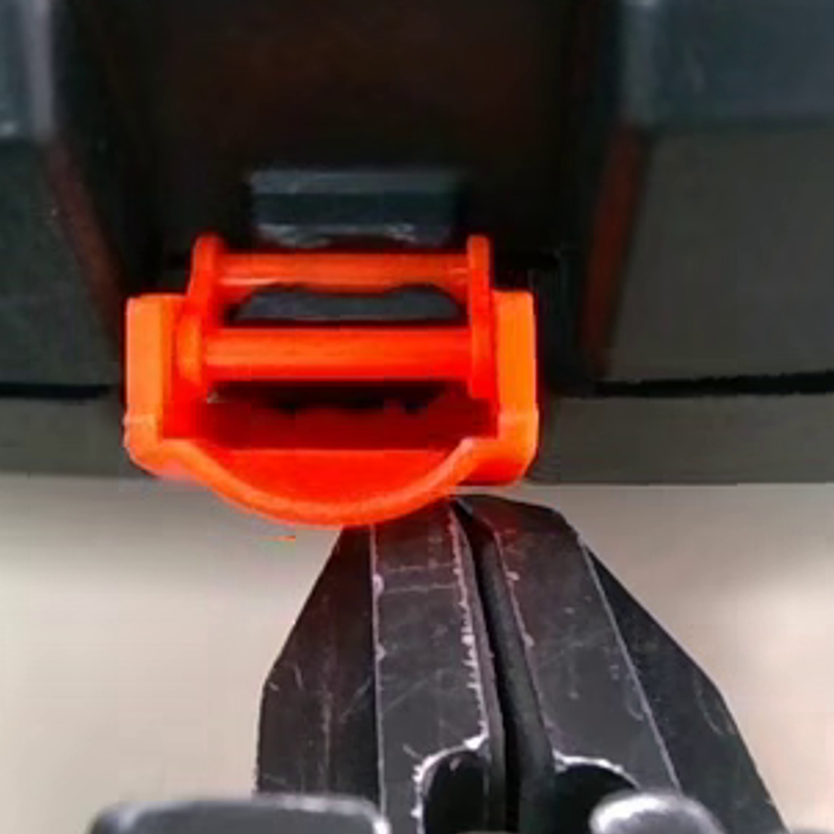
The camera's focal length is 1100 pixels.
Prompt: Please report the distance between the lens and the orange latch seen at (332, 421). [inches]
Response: Around 3.1 in.

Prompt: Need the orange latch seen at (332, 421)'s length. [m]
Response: Approximately 0.027 m.

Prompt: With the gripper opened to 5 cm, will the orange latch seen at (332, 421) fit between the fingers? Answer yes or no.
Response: yes

